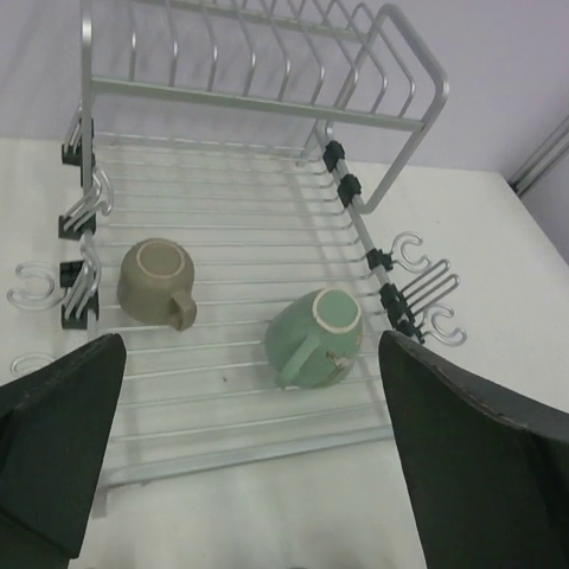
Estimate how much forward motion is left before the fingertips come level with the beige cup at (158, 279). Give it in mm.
Around 163 millimetres.

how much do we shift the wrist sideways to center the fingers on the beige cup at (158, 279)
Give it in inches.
Left by 2.9 inches.

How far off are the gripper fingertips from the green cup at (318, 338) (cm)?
Around 23.9 centimetres.

